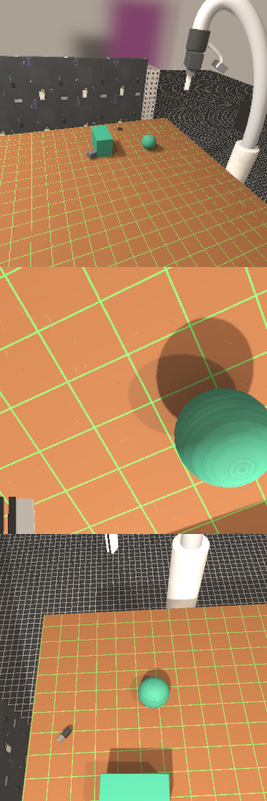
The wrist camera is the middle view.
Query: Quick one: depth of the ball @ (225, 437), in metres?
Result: 0.327 m.
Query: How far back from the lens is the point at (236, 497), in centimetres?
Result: 42.6 cm.
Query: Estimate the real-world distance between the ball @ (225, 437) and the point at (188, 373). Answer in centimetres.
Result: 5.1 cm.
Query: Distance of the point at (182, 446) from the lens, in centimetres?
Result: 34.2 cm.
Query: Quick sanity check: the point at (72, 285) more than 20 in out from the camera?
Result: No.
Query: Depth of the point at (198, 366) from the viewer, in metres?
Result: 0.358 m.
